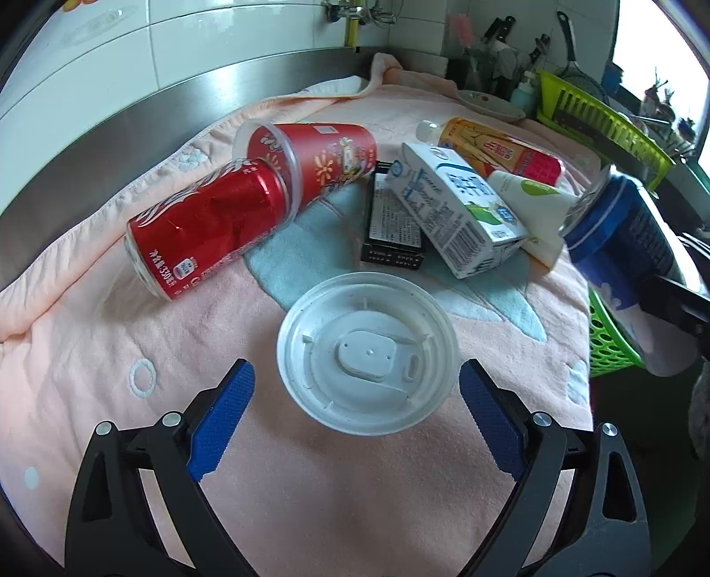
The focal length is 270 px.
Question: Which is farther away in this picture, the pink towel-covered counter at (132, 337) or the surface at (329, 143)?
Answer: the surface at (329, 143)

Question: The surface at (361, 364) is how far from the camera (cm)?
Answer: 14.3cm

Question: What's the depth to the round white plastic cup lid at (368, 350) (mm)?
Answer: 149mm

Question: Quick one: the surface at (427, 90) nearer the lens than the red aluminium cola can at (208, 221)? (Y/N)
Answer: N

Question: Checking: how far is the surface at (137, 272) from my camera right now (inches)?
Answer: 5.0in

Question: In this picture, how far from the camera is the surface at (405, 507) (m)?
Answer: 0.101m

